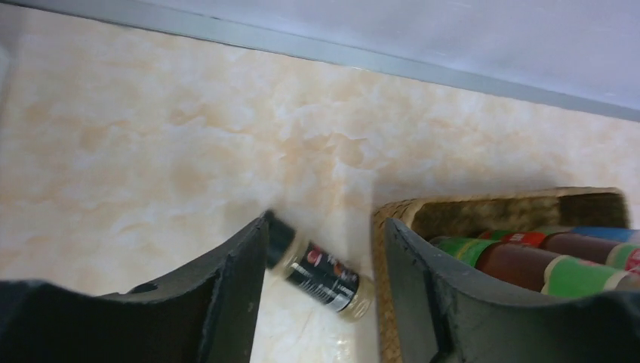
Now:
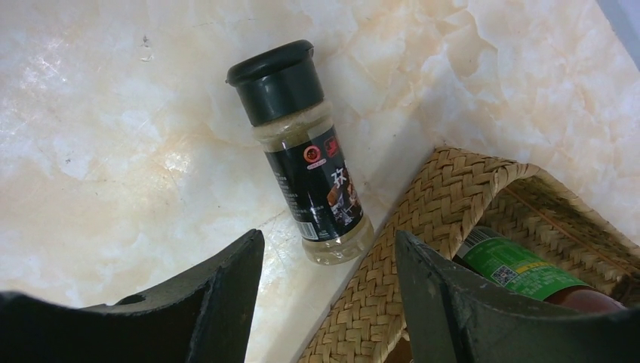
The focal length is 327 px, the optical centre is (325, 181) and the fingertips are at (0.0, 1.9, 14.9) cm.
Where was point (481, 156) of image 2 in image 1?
[395, 205]
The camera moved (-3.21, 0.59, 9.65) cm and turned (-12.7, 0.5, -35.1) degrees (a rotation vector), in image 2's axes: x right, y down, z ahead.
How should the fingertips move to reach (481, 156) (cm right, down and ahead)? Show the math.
Match in image 1: (395, 205)
Lens distortion: small
Without the rotation = (395, 205) rotated by (12.7, -0.5, 35.1) degrees = (387, 172)
Shift in x = 387 − 481 = -94 px
Pixels from centre = 387 − 325 = 62 px
Depth = (focal length × move right − pixels from centre × move ahead) / shift = (327 × (-3.21) − 62 × 9.65) / (-94) = (-1049.67 − 598.3) / (-94) = -1647.97 / (-94) = 17.5 cm
Right of the camera = (x − centre x) × depth / focal length = (481 − 325) × 17.5 / 327 = 8.3 cm
Down from the camera = (y − centre y) × depth / focal length = (156 − 181) × 17.5 / 327 = -1.3 cm
Offset = (right, down, depth) − fingertips = (8.3, -1.3, 17.5) − (0.0, 1.9, 14.9) = (8.3, -3.2, 2.6) cm
Between the fingers? no
